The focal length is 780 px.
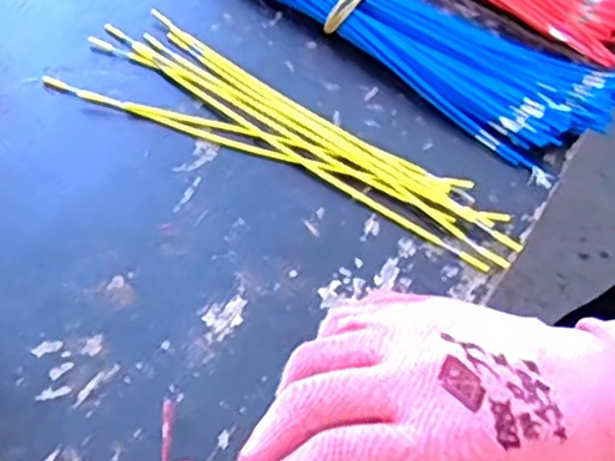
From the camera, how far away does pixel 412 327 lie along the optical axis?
272 millimetres

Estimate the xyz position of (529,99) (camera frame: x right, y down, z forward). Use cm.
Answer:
(12.2, -7.3, 43.7)

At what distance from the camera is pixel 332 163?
411mm

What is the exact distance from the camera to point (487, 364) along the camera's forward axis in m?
0.259

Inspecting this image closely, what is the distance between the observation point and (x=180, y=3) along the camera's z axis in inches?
18.35

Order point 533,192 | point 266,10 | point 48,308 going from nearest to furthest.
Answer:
point 48,308 < point 533,192 < point 266,10

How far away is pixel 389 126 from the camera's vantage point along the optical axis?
435mm

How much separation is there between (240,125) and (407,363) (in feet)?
0.667

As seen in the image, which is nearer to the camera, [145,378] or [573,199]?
[145,378]

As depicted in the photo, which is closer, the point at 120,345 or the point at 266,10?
the point at 120,345

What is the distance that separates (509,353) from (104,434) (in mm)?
168

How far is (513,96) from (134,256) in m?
0.225

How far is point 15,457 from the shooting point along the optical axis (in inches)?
12.39

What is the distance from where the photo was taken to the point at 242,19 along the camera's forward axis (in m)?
0.470

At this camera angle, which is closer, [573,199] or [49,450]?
[49,450]

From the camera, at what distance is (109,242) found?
0.376 meters

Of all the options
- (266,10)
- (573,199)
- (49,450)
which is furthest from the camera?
(573,199)

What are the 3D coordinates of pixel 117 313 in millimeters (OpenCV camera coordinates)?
(-88, 38, 355)

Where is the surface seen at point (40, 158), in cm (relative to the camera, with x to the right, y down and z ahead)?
(-14.0, -3.8, 39.6)

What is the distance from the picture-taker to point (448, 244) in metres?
0.395

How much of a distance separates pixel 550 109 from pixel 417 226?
106 millimetres

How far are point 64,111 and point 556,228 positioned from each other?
0.827 meters
